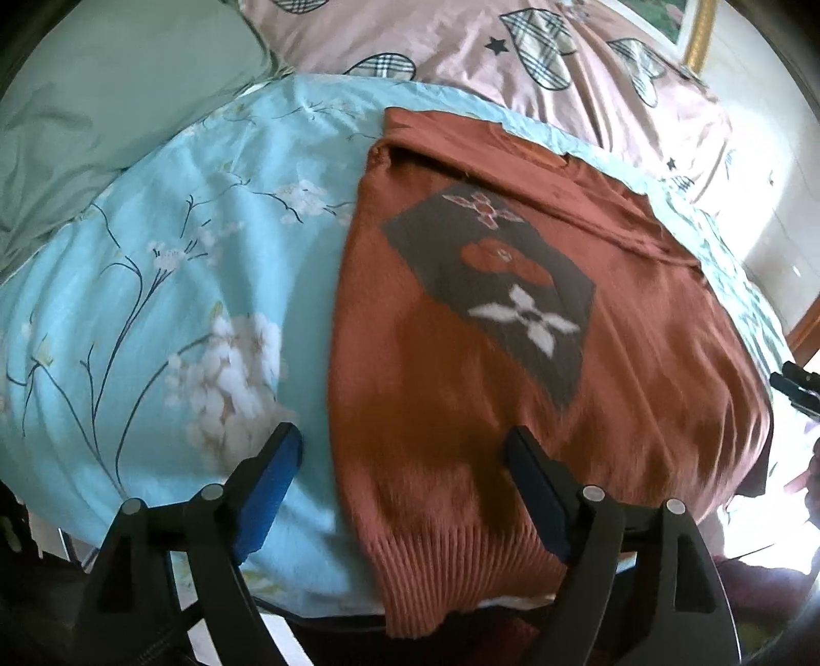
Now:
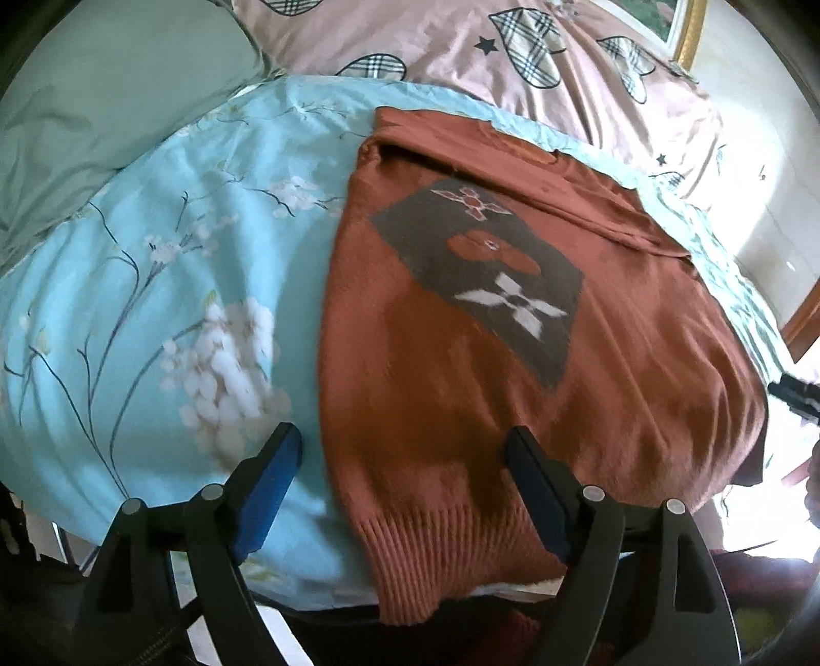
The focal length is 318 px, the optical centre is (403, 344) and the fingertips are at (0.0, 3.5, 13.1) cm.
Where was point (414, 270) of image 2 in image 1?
[425, 282]
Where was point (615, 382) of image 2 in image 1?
[625, 398]
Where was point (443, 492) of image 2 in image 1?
[453, 513]
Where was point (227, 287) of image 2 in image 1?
[234, 299]
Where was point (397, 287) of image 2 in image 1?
[408, 300]
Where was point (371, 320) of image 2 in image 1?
[382, 335]
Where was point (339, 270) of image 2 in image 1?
[349, 281]
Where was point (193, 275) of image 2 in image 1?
[198, 285]
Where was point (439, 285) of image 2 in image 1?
[452, 298]
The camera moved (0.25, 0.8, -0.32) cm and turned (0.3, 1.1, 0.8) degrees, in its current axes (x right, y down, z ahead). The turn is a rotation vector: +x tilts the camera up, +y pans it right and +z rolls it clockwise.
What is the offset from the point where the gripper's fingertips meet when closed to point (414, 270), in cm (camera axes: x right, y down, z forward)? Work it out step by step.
In image 1: (425, 282)
Lens distortion: small
Corrected for the turn = (425, 282) rotated by (-0.3, -1.1, -0.8) degrees = (418, 284)
Disparity in y = 284 - 270 = 14 px
Pixels from centre = 284 - 344 = -60 px
Depth = (focal length · move down - pixels from centre · move ahead) / disparity = (318 · 0.8 - (-60) · (-0.32)) / 14 = (254.4 - 19.2) / 14 = 235.2 / 14 = 16.8 cm
Right of the camera = (x - centre x) · depth / focal length = (414 - 403) · 16.8 / 318 = 0.6 cm
Down from the camera = (y - centre y) · depth / focal length = (270 - 344) · 16.8 / 318 = -3.9 cm
From the fingertips = (right, down, depth) - fingertips = (0.6, -3.9, 16.8) - (0.0, 3.5, 13.1) = (0.6, -7.4, 3.7) cm
Between the fingers? no
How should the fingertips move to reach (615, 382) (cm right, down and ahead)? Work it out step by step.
In image 1: (625, 398)
Lens distortion: too large to triangulate
Depth by eye ≈ 14.2 cm
Right of the camera ≈ 11.4 cm
Down from the camera ≈ 2.0 cm
From the fingertips = (right, down, depth) - fingertips = (11.4, 2.0, 14.2) - (0.0, 3.5, 13.1) = (11.4, -1.5, 1.1) cm
Between the fingers? no
